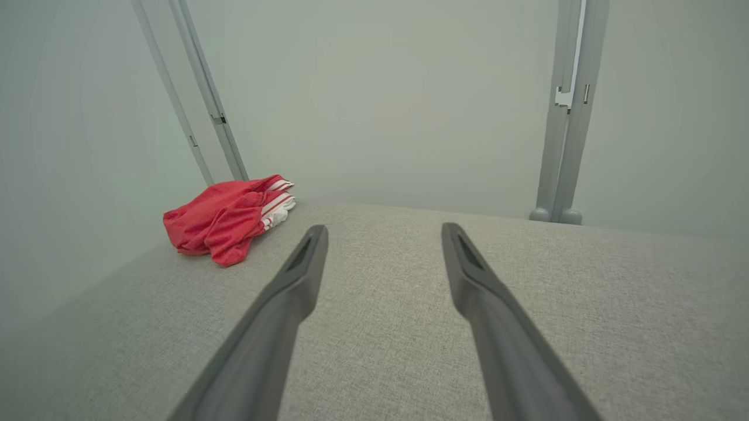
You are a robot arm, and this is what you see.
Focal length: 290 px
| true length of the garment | 0.210 meters |
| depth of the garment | 0.408 meters |
